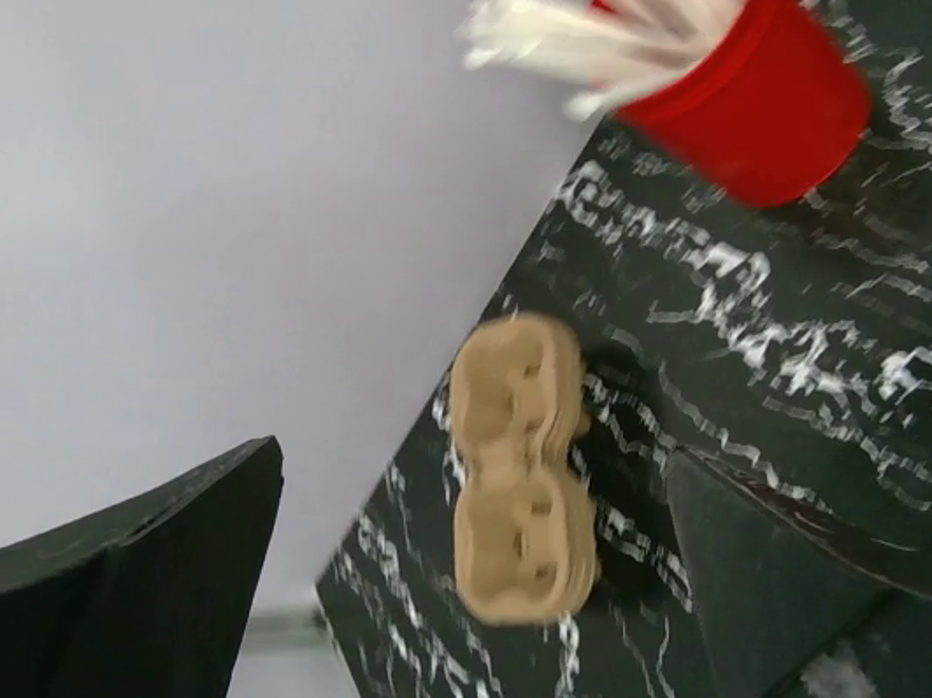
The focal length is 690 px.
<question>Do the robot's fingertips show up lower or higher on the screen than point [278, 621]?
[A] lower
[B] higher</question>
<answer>B</answer>
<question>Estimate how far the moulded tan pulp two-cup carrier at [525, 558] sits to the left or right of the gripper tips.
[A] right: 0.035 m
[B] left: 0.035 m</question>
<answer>A</answer>
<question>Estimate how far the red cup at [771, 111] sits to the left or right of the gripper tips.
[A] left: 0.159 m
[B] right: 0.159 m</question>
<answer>B</answer>
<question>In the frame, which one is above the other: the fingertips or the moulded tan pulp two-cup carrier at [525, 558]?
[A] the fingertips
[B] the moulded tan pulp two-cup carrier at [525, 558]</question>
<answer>A</answer>
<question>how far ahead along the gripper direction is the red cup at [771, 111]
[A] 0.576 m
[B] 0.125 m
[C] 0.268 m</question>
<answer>C</answer>
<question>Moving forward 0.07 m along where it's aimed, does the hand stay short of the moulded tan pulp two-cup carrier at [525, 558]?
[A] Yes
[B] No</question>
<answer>A</answer>
